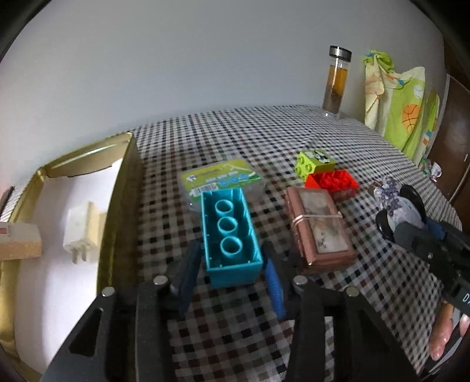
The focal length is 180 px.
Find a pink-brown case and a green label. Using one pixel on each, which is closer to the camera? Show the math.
Pink-brown case: pixel (319, 226), depth: about 11.6 cm
Green label: pixel (220, 179), depth: about 16.6 cm
Compare the depths: 11.6 < 16.6
Answer: pink-brown case
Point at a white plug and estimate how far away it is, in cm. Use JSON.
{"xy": [78, 229], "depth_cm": 11.9}
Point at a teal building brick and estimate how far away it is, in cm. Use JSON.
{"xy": [231, 236], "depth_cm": 10.1}
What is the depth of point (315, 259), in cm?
9.8
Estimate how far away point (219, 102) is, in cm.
37.6
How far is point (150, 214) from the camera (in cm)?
16.9
